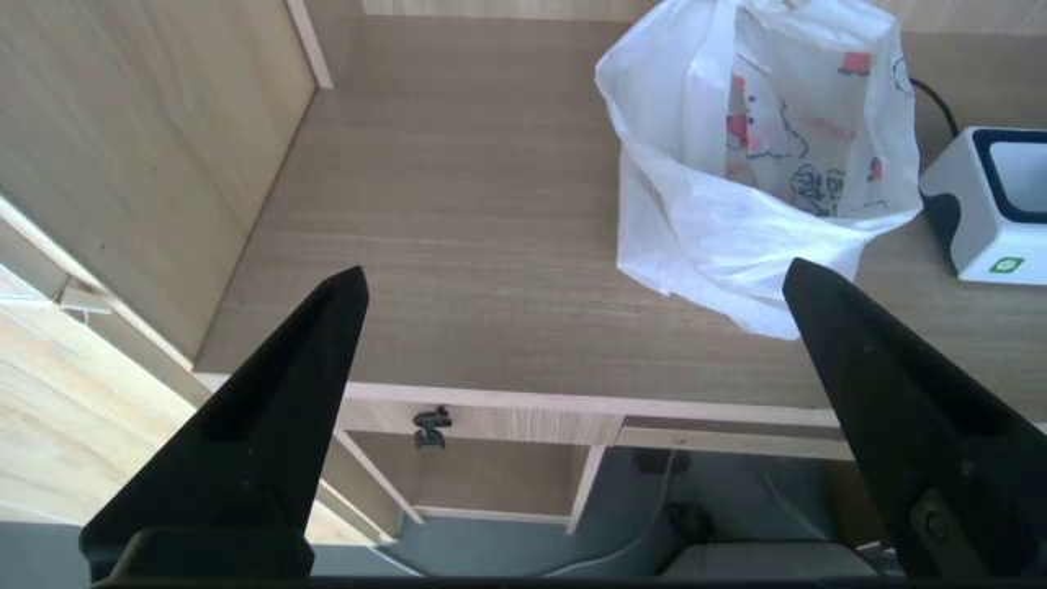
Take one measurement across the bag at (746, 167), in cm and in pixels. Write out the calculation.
Real size ≈ 20.5 cm
Edge pixels: (620, 176), (917, 157)
Apparent size = √((917 − 620)² + (176 − 157)²) = 298 px
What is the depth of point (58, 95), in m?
0.267
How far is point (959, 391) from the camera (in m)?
0.083
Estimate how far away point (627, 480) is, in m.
1.003
